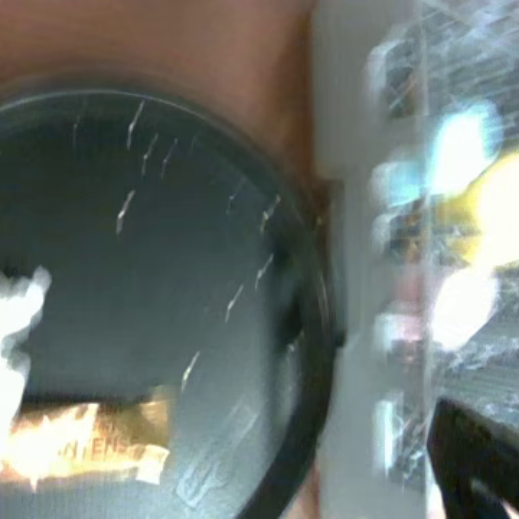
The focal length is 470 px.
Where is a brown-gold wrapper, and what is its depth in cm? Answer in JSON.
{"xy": [91, 438], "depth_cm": 28.1}
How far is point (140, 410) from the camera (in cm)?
31.3
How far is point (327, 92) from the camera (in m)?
0.416
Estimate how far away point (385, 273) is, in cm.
37.9
